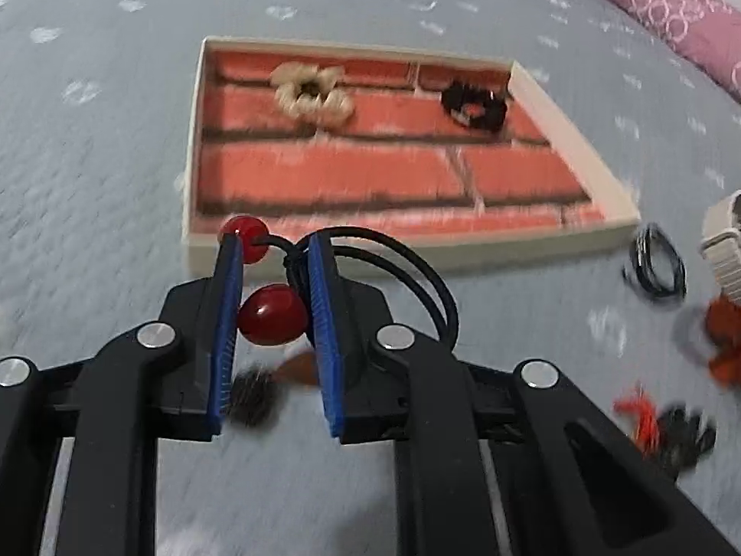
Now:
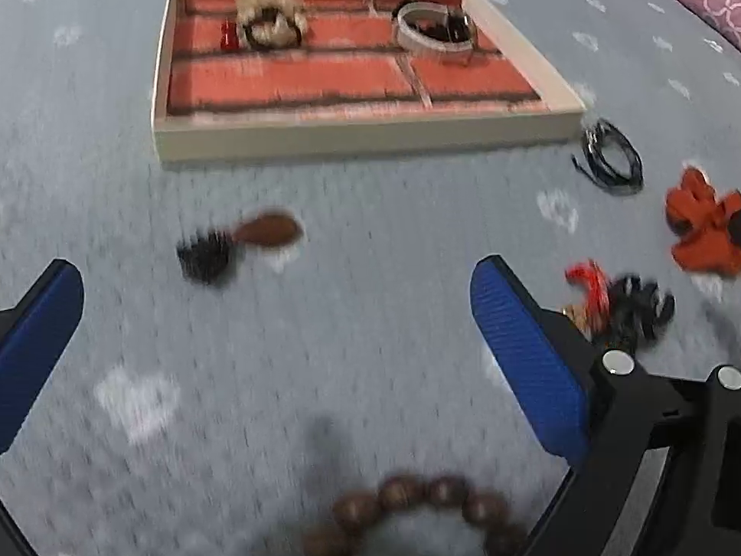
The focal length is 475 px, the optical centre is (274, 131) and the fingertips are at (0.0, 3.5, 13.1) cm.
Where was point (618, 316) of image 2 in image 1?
[665, 454]
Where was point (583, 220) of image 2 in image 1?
[631, 340]
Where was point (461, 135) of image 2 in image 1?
[518, 252]
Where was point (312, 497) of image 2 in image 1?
out of view
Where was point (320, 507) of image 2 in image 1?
out of view
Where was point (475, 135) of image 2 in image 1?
[531, 251]
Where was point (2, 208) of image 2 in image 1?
[6, 311]
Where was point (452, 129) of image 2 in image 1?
[511, 249]
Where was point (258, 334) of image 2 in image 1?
[305, 487]
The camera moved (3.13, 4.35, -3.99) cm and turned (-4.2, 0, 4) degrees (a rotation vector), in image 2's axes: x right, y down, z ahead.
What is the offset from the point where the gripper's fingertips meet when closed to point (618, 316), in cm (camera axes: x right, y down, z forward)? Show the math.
Same point in image 1: (665, 454)
Lens distortion: too large to triangulate
Estimated depth ≈ 19.0 cm
Right of the camera ≈ 18.5 cm
Down from the camera ≈ 9.9 cm
Offset = (right, down, depth) − fingertips = (18.5, 9.9, 19.0) − (0.0, 3.5, 13.1) = (18.5, 6.4, 5.9) cm
Between the fingers? no
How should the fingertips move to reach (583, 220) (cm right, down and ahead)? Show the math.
Same point in image 1: (631, 340)
Lens distortion: too large to triangulate
Estimated depth ≈ 27.5 cm
Right of the camera ≈ 21.5 cm
Down from the camera ≈ 6.2 cm
Offset = (right, down, depth) − fingertips = (21.5, 6.2, 27.5) − (0.0, 3.5, 13.1) = (21.5, 2.7, 14.4) cm
Between the fingers? no
